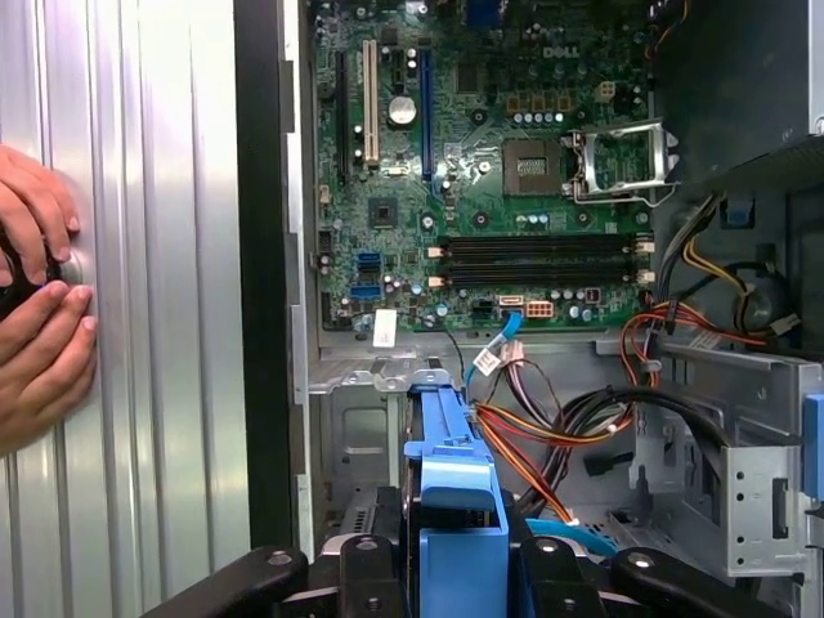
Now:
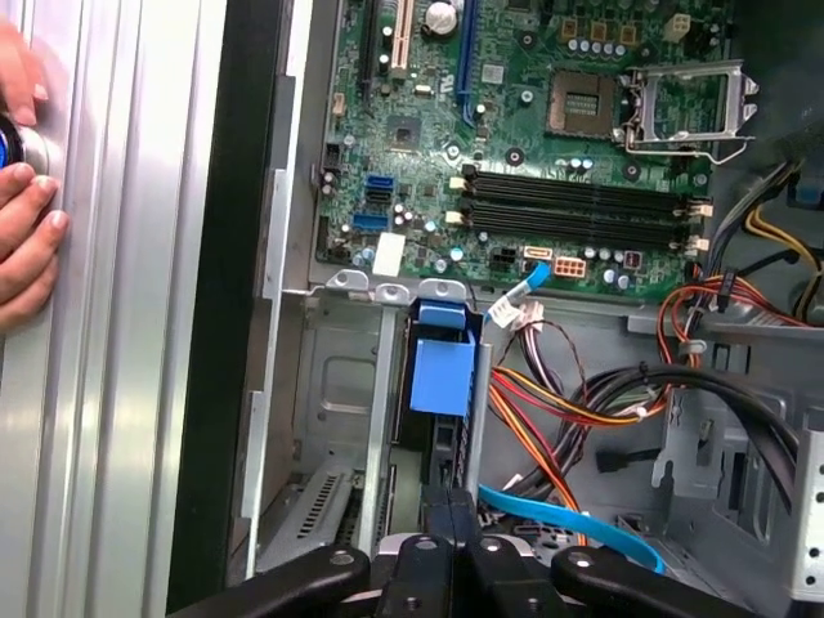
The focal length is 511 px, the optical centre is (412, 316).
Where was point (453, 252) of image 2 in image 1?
[439, 309]
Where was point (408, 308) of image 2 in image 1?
[406, 393]
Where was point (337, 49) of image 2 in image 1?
[317, 146]
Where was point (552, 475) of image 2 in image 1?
[544, 492]
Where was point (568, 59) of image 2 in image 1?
[516, 129]
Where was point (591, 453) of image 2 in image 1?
[579, 462]
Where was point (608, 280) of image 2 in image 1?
[573, 315]
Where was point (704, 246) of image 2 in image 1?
[651, 278]
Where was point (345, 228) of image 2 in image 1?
[345, 301]
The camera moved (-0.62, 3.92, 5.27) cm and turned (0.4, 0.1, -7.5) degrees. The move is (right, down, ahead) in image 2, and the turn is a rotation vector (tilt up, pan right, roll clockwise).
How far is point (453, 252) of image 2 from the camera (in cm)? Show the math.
Match in image 1: (439, 309)
Lens distortion: small
Without the rotation = (439, 309) rotated by (-0.4, -0.1, 7.5) degrees = (439, 316)
Shift in y = 316 - 252 = 64 px
Pixels from centre = 316 - 316 = 0 px
Depth = (focal length * move down - pixels from centre * move ahead) / shift = (511 * 3.92 - 0 * 5.27) / 64 = (2003.12 - 0) / 64 = 2003.12 / 64 = 31.3 cm
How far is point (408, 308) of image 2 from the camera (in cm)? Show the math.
Match in image 1: (406, 393)
Lens distortion: small
Without the rotation = (406, 393) rotated by (-0.4, -0.1, 7.5) degrees = (395, 395)
Shift in y = 395 - 308 = 87 px
Pixels from centre = 395 - 316 = 79 px
Depth = (focal length * move down - pixels from centre * move ahead) / shift = (511 * 3.92 - 79 * 5.27) / 87 = (2003.12 - 416.33) / 87 = 1586.79 / 87 = 18.2 cm
